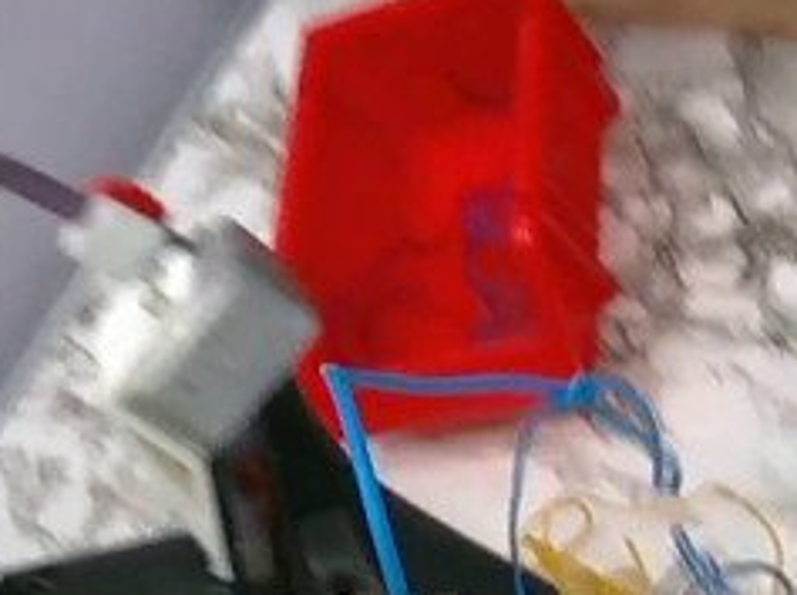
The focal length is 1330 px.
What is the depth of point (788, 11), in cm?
52.8
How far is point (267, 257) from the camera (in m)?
0.30
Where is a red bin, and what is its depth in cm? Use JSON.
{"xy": [455, 105], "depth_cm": 60.3}
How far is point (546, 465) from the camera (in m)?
0.52
